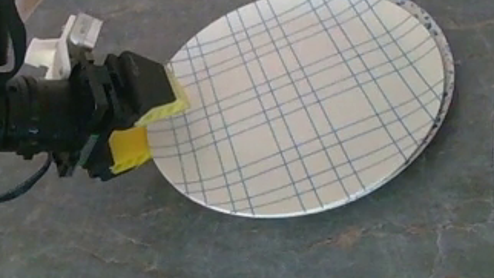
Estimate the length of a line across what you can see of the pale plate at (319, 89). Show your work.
Physical size ≈ 25.9 cm
Edges: (151, 145), (451, 60)
Apparent size = √((451 - 151)² + (145 - 60)²) = 312 px
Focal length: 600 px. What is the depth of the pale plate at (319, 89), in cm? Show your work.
Depth = focal length × physical size / apparent size = 600 × 25.9 / 312 = 49.8 cm
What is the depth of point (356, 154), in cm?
45.1
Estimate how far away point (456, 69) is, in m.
0.482
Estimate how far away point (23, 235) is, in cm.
57.1
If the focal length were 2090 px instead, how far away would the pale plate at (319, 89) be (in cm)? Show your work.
Depth = focal length × physical size / apparent size = 2090 × 25.9 / 312 = 173.5 cm
